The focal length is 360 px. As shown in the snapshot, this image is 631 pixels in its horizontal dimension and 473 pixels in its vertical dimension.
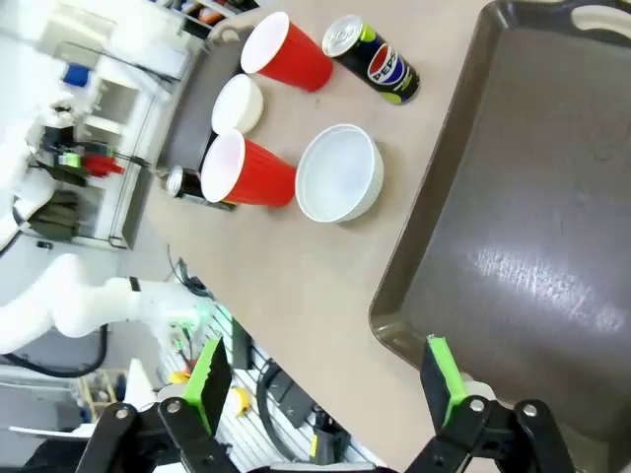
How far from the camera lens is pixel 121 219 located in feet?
13.069

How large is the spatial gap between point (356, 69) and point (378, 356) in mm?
299

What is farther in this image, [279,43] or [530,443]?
[279,43]

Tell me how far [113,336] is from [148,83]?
3117 mm

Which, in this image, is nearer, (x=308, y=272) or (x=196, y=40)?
(x=308, y=272)

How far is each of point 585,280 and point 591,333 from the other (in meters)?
0.044

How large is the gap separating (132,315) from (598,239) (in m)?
0.922

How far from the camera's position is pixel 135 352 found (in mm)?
3280

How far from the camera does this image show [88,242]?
373.7cm

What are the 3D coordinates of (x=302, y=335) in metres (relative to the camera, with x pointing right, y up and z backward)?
(-0.023, -0.117, -0.447)

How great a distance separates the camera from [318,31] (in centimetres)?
52.7

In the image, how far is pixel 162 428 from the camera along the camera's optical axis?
0.085 metres

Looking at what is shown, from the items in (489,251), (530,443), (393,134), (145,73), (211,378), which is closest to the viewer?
(530,443)

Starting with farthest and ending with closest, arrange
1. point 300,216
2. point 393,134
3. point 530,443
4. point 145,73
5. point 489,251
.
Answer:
1. point 145,73
2. point 300,216
3. point 393,134
4. point 489,251
5. point 530,443

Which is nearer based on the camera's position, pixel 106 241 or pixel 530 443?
pixel 530 443

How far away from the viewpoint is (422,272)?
1.120 ft

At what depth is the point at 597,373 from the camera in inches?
8.26

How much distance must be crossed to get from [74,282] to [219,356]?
2.559 feet

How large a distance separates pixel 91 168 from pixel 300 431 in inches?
163.46

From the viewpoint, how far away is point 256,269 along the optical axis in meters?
0.535

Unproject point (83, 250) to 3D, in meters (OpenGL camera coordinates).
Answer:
(-2.894, -0.079, -3.713)

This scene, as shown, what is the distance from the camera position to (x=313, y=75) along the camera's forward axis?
46.4 cm

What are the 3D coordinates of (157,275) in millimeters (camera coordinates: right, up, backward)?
(-1498, -285, -3052)
